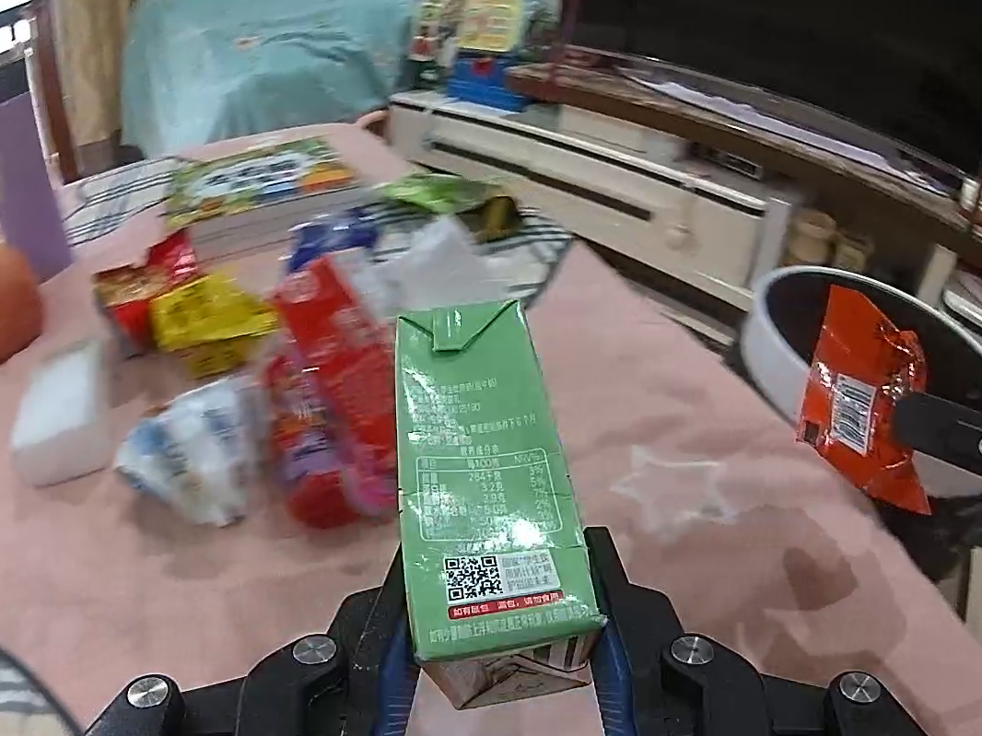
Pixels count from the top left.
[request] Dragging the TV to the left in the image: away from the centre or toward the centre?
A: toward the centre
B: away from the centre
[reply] A
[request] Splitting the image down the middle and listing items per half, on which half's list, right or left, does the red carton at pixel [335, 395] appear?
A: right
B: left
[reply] B
